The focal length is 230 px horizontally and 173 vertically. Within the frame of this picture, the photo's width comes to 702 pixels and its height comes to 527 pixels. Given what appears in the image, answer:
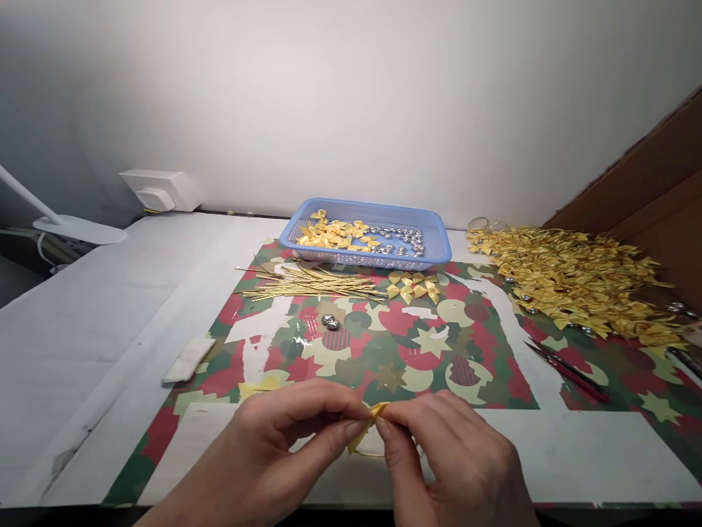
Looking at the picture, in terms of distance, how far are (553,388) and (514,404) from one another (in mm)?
61

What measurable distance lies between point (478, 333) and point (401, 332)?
4.34 inches

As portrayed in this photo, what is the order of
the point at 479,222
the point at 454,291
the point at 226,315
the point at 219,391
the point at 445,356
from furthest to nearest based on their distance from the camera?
the point at 479,222 → the point at 454,291 → the point at 226,315 → the point at 445,356 → the point at 219,391

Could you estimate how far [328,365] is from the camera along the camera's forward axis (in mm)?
271

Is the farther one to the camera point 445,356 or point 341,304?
point 341,304

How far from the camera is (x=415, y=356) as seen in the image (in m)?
0.28

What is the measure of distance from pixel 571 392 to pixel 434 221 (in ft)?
1.22

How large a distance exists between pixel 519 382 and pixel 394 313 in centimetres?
17.8

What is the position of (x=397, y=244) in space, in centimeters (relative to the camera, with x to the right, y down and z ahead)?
(9.3, -4.9, 44.9)

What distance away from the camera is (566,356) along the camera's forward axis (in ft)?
0.95

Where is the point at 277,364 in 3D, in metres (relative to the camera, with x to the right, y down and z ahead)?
(-0.080, 0.150, 0.269)

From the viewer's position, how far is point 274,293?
346 millimetres

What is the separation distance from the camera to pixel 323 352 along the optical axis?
0.28 m

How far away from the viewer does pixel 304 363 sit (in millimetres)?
272

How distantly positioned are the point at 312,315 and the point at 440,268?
24.5 centimetres

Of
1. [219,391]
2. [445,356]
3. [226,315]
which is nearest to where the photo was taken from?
[219,391]

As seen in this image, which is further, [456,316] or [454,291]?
[454,291]

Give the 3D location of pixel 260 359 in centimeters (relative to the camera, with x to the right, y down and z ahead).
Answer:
(-10.1, 14.3, 27.3)

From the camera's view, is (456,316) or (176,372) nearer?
(176,372)

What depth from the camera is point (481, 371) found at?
271 millimetres

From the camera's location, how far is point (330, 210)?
47.9cm

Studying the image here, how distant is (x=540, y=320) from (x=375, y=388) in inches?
11.00

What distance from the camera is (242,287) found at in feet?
1.16
